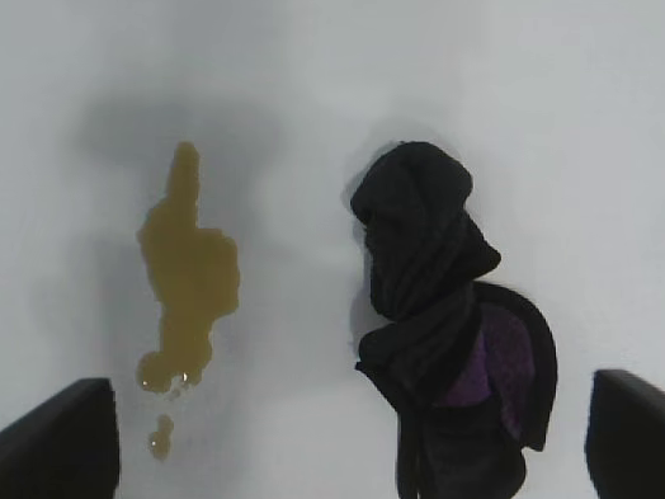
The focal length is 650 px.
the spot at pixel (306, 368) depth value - 276 mm
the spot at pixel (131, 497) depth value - 288 mm
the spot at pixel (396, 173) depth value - 250 mm
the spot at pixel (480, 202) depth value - 266 mm
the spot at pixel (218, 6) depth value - 305 mm
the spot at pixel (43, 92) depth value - 324 mm
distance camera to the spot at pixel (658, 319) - 245 mm
